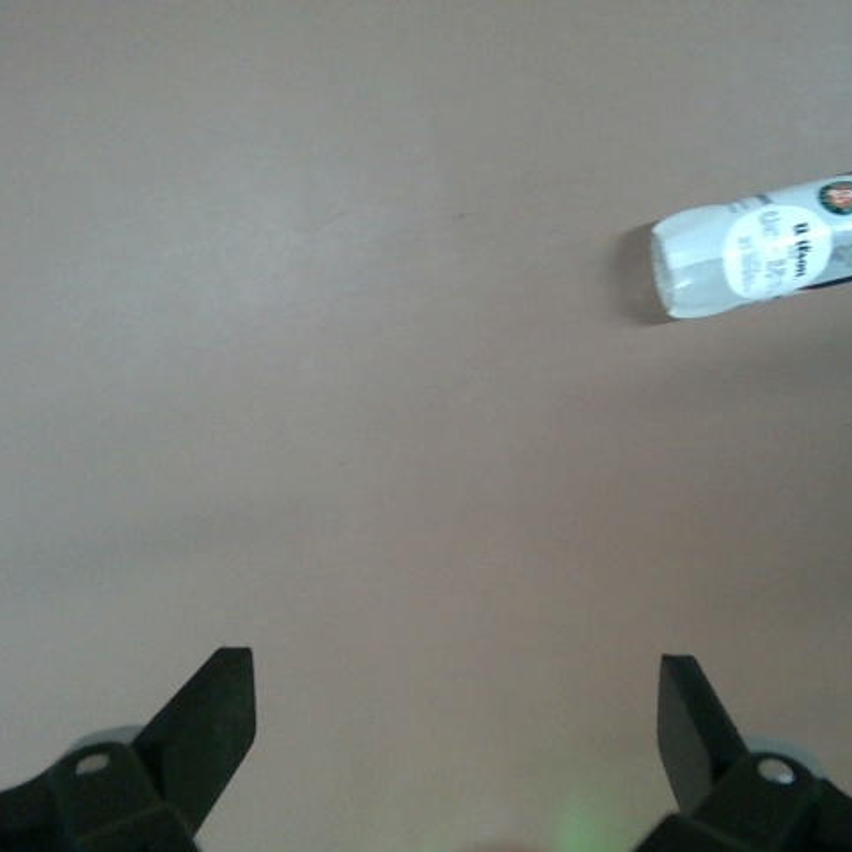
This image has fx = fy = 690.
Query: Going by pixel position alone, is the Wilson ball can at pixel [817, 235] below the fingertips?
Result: no
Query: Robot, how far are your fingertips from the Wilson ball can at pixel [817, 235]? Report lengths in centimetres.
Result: approximately 40.4cm
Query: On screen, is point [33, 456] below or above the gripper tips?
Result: above
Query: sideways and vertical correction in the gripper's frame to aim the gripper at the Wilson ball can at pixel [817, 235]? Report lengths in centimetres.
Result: 21.6cm to the right; 16.6cm up
